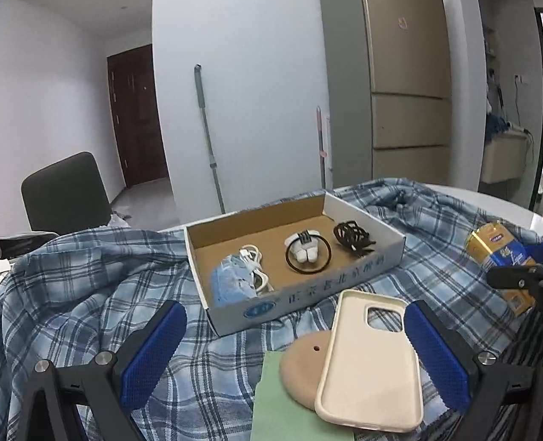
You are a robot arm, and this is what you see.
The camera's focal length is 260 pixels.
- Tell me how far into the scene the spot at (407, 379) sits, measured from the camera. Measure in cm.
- ~14.4 cm
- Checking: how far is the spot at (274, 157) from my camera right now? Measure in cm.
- ~146.1 cm
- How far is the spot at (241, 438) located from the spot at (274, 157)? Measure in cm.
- ~142.1 cm
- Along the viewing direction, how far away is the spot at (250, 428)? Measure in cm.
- ~14.3 cm
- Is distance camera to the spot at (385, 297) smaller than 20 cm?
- No
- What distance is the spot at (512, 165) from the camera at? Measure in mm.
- ~1416 mm
